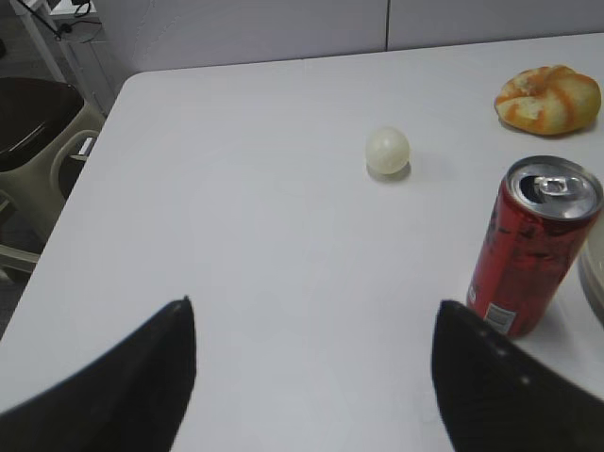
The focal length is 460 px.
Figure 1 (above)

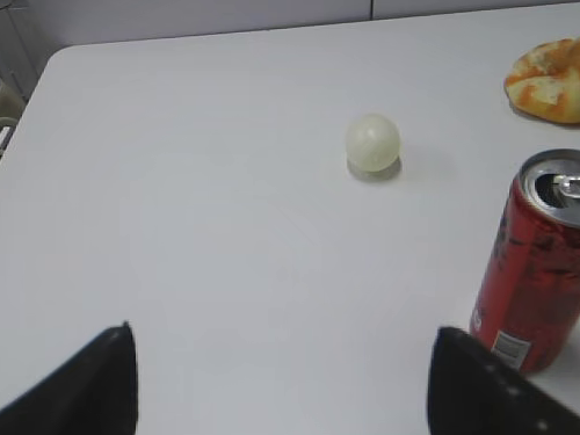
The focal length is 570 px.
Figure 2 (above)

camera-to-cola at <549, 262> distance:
290 mm
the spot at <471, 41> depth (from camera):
640 mm
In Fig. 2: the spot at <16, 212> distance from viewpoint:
504 mm
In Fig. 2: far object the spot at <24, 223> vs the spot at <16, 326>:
the spot at <24, 223>
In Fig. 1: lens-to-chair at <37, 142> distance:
1130 mm
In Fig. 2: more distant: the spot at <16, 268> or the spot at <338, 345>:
the spot at <16, 268>
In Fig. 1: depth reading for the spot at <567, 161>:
293 mm
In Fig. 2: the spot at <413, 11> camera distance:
679 mm
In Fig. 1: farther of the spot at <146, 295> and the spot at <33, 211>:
the spot at <33, 211>
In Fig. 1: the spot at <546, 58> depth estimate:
632 mm
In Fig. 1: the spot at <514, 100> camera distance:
523 mm
